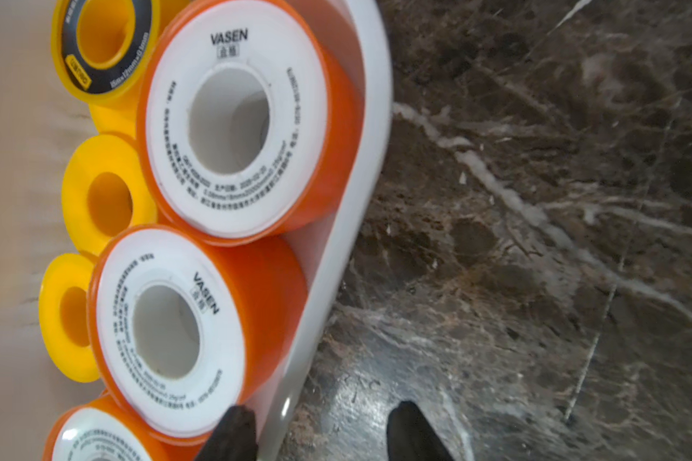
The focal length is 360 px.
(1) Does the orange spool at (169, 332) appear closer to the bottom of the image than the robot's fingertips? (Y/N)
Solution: N
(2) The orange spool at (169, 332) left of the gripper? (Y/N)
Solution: Y
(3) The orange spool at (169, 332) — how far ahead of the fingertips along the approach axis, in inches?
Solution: 1.5
